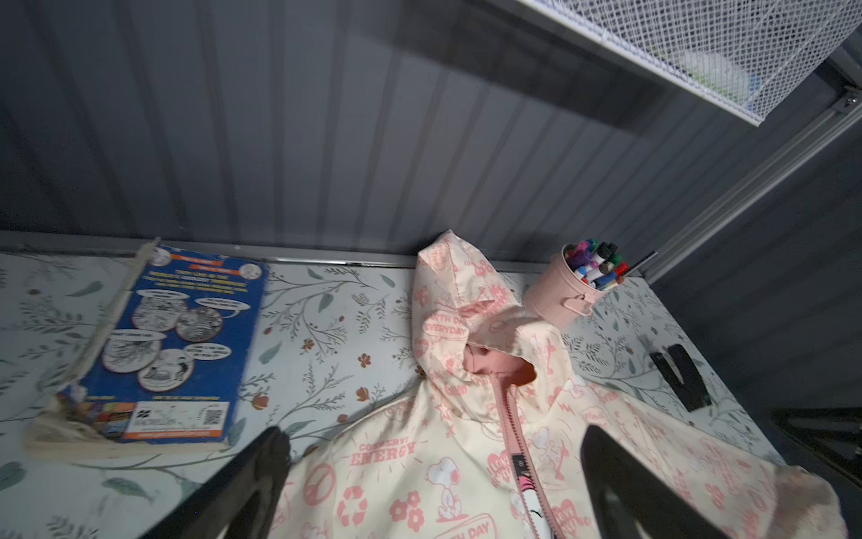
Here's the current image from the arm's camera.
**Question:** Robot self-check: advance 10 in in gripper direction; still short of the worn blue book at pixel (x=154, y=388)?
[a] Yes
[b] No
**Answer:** [b] No

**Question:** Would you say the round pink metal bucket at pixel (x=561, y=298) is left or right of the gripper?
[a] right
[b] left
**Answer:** [a] right

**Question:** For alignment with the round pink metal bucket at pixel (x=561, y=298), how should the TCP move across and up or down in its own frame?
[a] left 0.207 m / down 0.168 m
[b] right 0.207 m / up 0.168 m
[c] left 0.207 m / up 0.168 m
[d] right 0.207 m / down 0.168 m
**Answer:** [d] right 0.207 m / down 0.168 m

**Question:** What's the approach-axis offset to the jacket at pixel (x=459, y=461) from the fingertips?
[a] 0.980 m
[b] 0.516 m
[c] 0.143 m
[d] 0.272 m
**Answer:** [c] 0.143 m

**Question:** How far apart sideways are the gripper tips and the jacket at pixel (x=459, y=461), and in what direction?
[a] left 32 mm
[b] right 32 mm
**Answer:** [b] right 32 mm

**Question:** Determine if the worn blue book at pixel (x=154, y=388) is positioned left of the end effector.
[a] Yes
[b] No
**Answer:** [a] Yes

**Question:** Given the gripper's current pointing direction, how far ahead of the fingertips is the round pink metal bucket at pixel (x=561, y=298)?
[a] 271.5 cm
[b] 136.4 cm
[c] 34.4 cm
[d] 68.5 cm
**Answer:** [c] 34.4 cm

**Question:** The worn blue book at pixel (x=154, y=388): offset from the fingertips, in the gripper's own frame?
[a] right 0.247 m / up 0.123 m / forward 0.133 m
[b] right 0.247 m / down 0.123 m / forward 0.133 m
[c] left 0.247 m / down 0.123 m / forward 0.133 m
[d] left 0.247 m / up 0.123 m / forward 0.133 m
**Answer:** [c] left 0.247 m / down 0.123 m / forward 0.133 m

